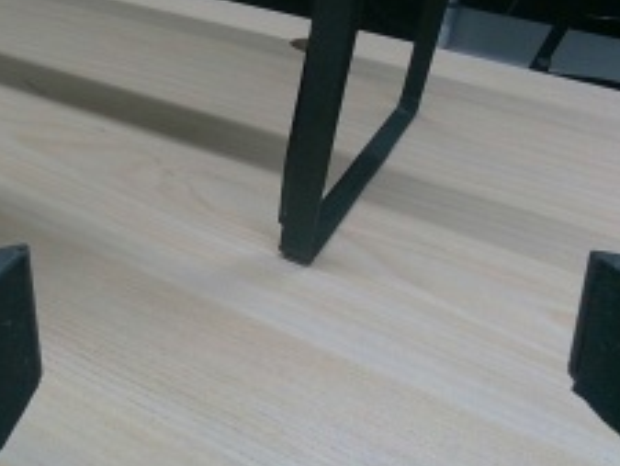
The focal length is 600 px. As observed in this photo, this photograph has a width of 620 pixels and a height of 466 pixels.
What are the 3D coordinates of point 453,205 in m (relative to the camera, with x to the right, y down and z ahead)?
(0.088, -0.017, 0.385)

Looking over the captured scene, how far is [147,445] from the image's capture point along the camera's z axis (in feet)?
0.64

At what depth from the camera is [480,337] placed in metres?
0.28

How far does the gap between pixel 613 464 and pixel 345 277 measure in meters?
0.13

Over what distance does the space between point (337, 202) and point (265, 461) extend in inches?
6.90

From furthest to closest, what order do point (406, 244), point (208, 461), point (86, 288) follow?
point (406, 244), point (86, 288), point (208, 461)

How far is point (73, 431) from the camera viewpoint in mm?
195

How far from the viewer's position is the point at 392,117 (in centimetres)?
47.8

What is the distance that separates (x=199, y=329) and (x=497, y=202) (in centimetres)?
22.9

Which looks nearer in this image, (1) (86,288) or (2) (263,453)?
(2) (263,453)

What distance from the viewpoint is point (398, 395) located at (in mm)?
237

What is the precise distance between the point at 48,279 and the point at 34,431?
0.09 meters

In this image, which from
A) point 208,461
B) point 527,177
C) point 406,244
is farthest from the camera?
point 527,177

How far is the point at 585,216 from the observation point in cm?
39.8

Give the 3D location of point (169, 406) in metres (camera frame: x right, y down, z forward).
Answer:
(-0.051, 0.063, 0.212)

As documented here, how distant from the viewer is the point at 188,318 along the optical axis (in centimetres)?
25.3

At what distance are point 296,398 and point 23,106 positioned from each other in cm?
31.2

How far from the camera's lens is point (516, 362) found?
26.6cm

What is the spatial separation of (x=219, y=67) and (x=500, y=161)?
10.21 inches

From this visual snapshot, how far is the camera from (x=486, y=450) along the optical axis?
8.72 inches

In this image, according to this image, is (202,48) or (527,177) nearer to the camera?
(527,177)

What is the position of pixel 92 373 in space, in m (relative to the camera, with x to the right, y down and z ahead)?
(-0.082, 0.053, 0.217)

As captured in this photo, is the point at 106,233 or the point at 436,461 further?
the point at 106,233
